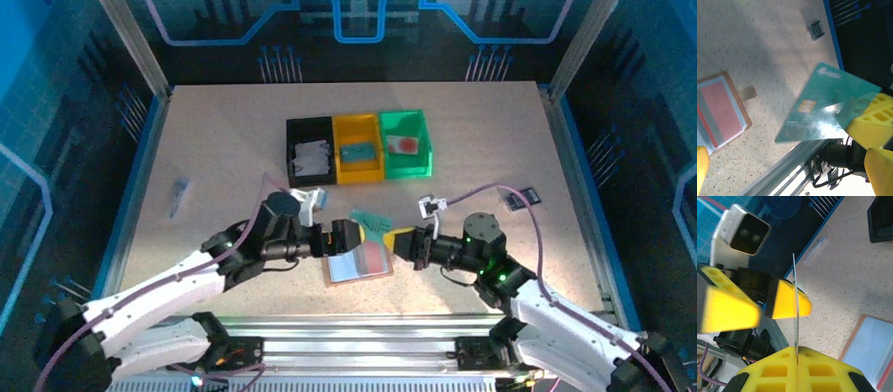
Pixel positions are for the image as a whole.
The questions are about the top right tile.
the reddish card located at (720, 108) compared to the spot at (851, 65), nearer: reddish card located at (720, 108)
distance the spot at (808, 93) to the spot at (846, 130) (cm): 7.6
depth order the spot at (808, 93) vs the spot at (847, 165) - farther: spot at (847, 165)
